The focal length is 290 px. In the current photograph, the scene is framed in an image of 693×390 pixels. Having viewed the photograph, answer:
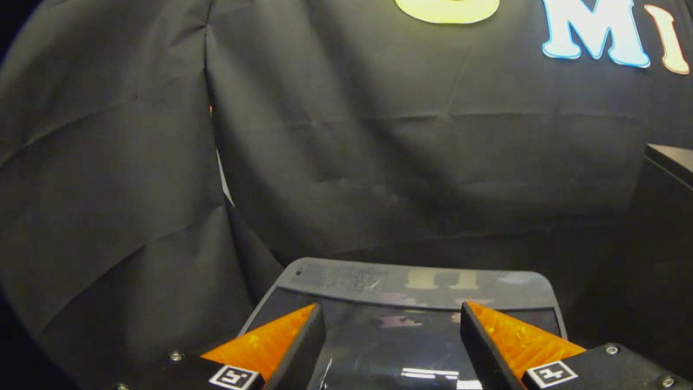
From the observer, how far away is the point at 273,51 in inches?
18.02

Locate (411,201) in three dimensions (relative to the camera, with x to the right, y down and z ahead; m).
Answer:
(0.126, 0.016, 0.551)

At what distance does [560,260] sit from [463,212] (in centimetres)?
30.2

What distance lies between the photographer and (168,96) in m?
0.45

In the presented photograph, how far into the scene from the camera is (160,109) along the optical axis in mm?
447

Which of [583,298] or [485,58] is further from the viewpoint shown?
[583,298]

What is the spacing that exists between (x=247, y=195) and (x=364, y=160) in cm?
24.8

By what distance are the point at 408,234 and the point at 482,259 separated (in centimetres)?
18.2

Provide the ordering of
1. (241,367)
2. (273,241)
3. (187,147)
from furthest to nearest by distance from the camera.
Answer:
1. (273,241)
2. (187,147)
3. (241,367)

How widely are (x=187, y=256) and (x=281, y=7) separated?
0.58 meters

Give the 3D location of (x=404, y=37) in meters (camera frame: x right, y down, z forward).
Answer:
(0.093, -0.329, 0.437)

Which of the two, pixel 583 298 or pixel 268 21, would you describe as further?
pixel 583 298

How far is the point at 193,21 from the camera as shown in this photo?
400 mm

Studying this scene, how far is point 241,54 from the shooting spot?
1.482 feet

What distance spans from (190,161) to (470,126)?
54.1 centimetres

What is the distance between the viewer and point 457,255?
22.53 inches

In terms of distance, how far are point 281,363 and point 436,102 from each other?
1.652 feet

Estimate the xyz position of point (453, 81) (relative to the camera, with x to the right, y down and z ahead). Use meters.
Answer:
(0.186, -0.237, 0.451)

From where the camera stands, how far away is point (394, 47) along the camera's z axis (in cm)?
44.6

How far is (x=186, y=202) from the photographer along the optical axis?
1.679 feet

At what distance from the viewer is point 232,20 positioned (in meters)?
0.42

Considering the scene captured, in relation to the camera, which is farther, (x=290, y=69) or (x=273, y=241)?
(x=273, y=241)

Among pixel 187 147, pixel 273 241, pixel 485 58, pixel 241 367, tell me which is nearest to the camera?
pixel 241 367
